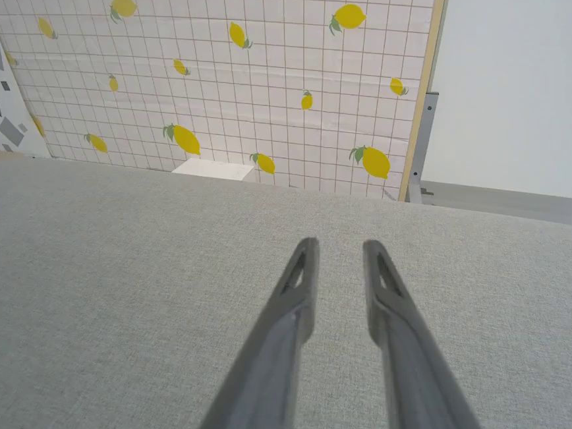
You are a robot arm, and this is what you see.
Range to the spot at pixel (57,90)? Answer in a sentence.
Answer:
I'd estimate 1.111 meters.
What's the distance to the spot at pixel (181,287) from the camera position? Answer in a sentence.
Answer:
Its depth is about 0.302 meters.
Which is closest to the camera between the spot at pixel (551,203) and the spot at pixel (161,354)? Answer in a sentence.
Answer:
The closer one is the spot at pixel (161,354).
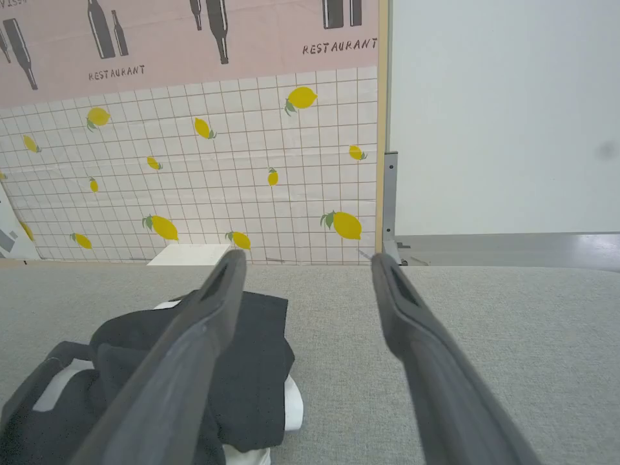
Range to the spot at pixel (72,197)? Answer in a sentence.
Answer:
I'd estimate 1.019 meters.
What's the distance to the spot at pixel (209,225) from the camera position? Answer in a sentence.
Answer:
Its depth is about 0.999 meters.
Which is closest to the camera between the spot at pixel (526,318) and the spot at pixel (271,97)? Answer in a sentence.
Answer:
The closer one is the spot at pixel (526,318).
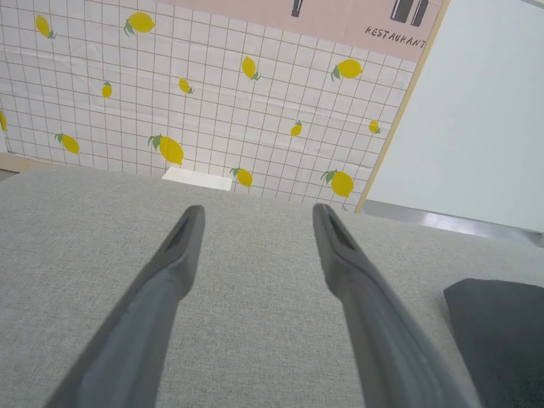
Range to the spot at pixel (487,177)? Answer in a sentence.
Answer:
I'd estimate 1.212 meters.
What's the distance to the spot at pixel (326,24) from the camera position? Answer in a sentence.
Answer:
Its depth is about 0.738 meters.
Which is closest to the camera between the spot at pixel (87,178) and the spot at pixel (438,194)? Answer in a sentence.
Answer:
The closer one is the spot at pixel (87,178).
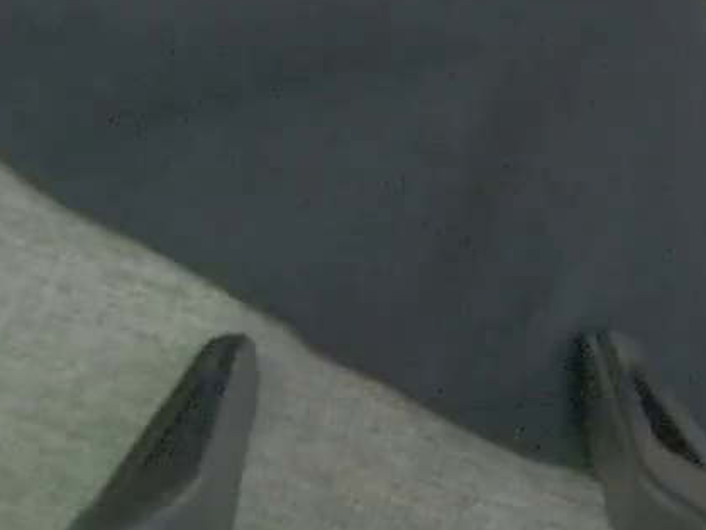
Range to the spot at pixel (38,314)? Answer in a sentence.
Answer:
I'd estimate 0.112 meters.
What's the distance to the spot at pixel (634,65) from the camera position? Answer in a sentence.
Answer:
Its depth is about 0.117 meters.
